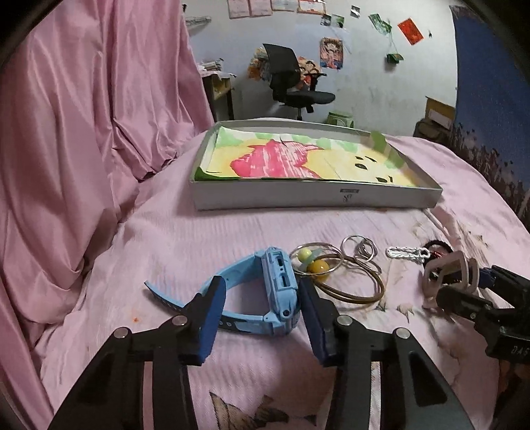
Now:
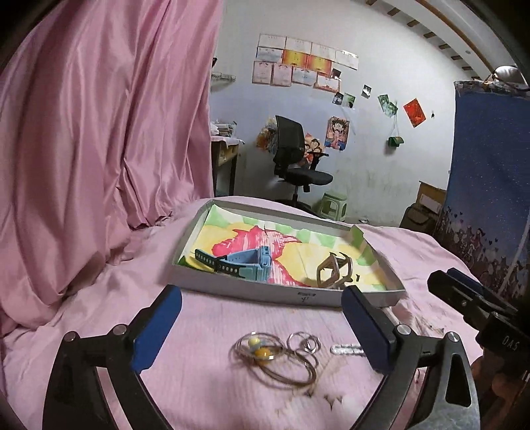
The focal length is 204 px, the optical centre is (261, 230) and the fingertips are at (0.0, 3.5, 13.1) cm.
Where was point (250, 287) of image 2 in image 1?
[286, 188]
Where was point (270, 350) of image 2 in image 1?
[326, 262]
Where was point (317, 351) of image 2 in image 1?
[375, 256]
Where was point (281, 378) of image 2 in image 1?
[347, 296]
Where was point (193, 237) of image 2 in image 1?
[207, 158]
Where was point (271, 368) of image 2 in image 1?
[333, 285]
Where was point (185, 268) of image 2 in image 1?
[206, 182]
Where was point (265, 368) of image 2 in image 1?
[325, 288]
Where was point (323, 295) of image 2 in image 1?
[367, 191]
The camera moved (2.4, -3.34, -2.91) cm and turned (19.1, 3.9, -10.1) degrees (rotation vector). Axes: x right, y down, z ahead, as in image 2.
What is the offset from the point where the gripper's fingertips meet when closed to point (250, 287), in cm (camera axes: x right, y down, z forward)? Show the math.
In image 1: (286, 188)
Lens distortion: small
With the camera's turn undone = (286, 188) rotated by (-19.1, -3.9, 10.1) degrees = (273, 260)
Disparity in y = 260 - 287 = -27 px
Pixels from centre = 260 - 230 = 30 px
Depth = (focal length · move down - pixels from centre · move ahead) / disparity = (204 · (-3.34) - 30 · (-2.91)) / (-27) = (-681.36 - (-87.3)) / (-27) = -594.06 / (-27) = 22.0 cm
Right of the camera ≈ -1.3 cm
Down from the camera ≈ 6.3 cm
Offset = (right, down, depth) - fingertips = (-1.3, 6.3, 22.0) - (0.0, 3.5, 13.1) = (-1.3, 2.8, 8.9) cm
Between the fingers? no
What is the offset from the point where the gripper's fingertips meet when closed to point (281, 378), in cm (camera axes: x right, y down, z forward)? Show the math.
In image 1: (347, 296)
Lens distortion: too large to triangulate
Depth ≈ 14.1 cm
Right of the camera ≈ 1.7 cm
Down from the camera ≈ 12.7 cm
Offset = (right, down, depth) - fingertips = (1.7, 12.7, 14.1) - (0.0, 3.5, 13.1) = (1.7, 9.2, 1.0) cm
Between the fingers? no
